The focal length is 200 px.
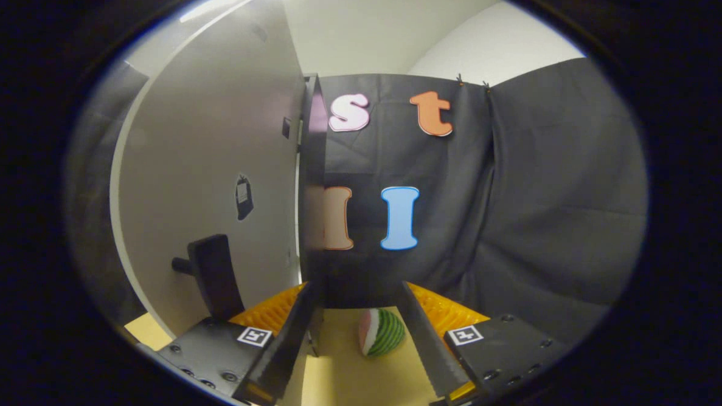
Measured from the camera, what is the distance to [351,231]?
0.804 meters

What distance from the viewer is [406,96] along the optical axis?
731 mm

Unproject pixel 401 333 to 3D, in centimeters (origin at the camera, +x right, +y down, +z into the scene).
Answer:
(13.8, 51.9, 53.6)

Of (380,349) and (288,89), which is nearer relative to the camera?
(288,89)

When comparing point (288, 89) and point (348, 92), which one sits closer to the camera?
point (288, 89)

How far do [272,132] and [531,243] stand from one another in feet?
2.719

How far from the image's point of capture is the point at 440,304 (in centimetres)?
10.3

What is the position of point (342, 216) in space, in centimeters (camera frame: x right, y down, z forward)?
(-7.7, 6.1, 81.0)

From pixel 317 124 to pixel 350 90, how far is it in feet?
1.508

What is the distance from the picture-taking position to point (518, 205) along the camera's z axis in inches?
23.05

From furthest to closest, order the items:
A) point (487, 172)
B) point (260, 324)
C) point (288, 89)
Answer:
point (487, 172)
point (288, 89)
point (260, 324)

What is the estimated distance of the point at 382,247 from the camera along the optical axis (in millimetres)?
790

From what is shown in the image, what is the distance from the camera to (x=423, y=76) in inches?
28.29

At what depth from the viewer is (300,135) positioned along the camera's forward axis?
374 mm

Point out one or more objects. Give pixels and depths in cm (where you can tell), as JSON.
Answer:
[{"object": "yellow floor", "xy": [357, 374]}, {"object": "dark handle", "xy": [215, 275]}, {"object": "black cloth", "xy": [516, 223], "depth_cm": 58.7}, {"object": "watermelon-slice toy", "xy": [382, 332], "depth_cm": 50.7}, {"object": "cabinet door", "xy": [212, 181]}]

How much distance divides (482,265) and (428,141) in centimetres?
65.6

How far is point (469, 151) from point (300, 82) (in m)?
0.693

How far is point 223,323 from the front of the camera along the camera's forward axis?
2.46 inches
